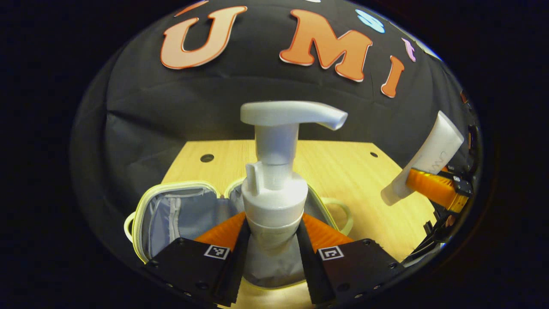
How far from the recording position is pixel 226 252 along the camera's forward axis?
6.2 cm

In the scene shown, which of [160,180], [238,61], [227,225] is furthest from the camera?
[160,180]

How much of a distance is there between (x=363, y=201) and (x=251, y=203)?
0.43m

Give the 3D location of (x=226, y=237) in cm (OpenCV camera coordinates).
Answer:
(-3.9, 7.4, 8.7)

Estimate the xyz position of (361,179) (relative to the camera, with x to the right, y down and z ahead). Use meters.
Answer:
(0.345, 0.104, 0.451)

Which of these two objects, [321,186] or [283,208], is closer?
[283,208]

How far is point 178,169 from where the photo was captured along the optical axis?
38.8cm

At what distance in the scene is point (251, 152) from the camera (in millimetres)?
531

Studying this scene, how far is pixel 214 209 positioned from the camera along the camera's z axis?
245 mm

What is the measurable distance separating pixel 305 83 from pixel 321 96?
3.81 inches

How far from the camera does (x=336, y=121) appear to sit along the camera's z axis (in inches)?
2.51

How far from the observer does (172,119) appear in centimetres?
42.9

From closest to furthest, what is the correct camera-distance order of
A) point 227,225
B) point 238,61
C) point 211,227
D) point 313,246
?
1. point 313,246
2. point 227,225
3. point 211,227
4. point 238,61

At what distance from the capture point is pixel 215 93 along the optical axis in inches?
15.83

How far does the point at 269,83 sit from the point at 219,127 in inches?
10.97

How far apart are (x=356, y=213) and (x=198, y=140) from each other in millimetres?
686

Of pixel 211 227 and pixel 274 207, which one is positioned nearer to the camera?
pixel 274 207

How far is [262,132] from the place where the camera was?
0.07 metres

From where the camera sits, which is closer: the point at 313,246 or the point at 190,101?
the point at 313,246

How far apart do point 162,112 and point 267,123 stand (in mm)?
589

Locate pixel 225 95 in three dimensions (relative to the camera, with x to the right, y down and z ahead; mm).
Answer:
(-174, -246, 417)

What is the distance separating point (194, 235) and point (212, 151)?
38.7 cm

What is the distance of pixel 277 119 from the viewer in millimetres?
64
